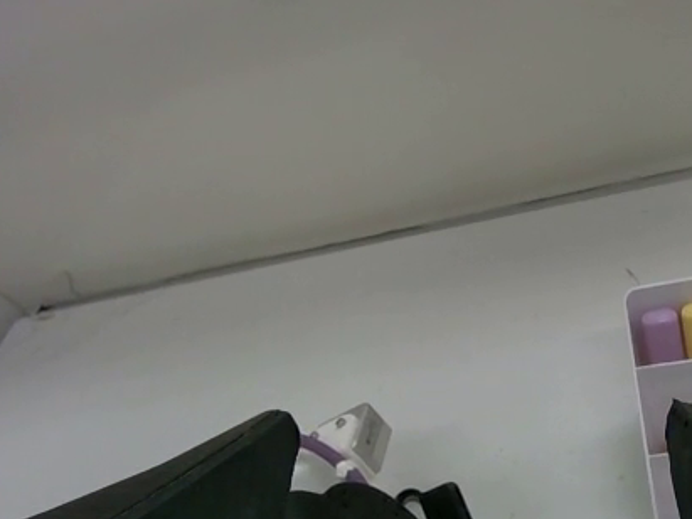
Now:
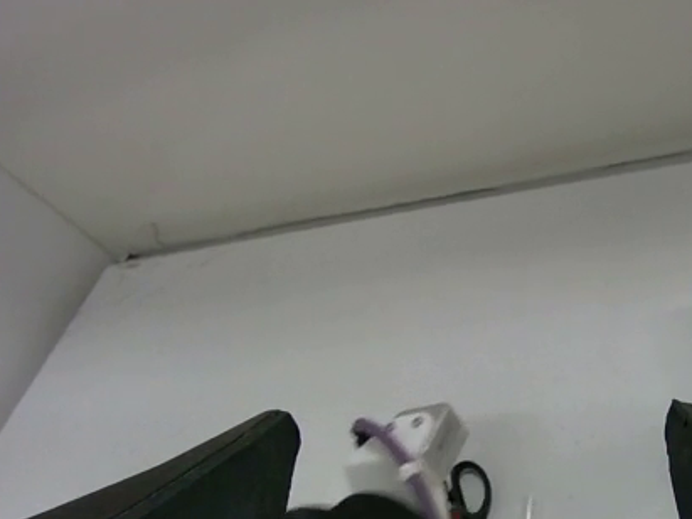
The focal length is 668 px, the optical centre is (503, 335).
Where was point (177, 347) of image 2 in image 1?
[99, 398]
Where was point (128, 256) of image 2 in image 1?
[40, 308]
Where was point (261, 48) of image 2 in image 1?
[184, 94]
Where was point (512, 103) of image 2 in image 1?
[435, 145]
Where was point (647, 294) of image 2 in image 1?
[572, 318]
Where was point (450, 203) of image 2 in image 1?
[378, 241]
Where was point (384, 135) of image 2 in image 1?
[310, 178]
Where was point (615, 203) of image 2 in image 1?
[537, 235]
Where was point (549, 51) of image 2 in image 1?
[468, 95]
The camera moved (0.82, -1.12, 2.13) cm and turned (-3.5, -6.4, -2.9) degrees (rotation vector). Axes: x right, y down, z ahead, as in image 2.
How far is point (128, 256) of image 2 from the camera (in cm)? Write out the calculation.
Match in image 1: (40, 308)
Lens distortion: too large to triangulate
Estimated depth ≈ 96.7 cm
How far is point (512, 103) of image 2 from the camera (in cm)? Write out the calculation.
Match in image 1: (435, 145)
Lens distortion: small
With the camera's turn undone = (435, 145) rotated by (3.5, 6.4, 2.9) degrees = (520, 100)
Disparity in x = 520 − 512 = 8 px, too small to triangulate
Estimated depth ≈ 66.0 cm
